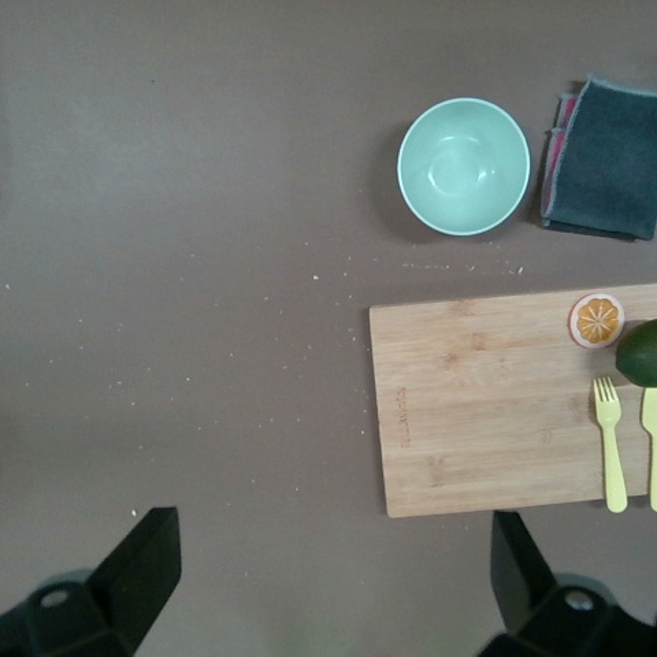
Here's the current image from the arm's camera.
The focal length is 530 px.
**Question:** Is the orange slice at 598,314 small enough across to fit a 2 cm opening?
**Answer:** No

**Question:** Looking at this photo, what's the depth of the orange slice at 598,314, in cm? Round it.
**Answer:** About 54 cm

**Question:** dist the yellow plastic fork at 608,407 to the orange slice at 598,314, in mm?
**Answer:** About 99 mm

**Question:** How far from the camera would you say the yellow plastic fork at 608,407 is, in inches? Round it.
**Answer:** About 22 in

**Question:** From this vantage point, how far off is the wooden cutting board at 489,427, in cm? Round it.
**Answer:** About 57 cm

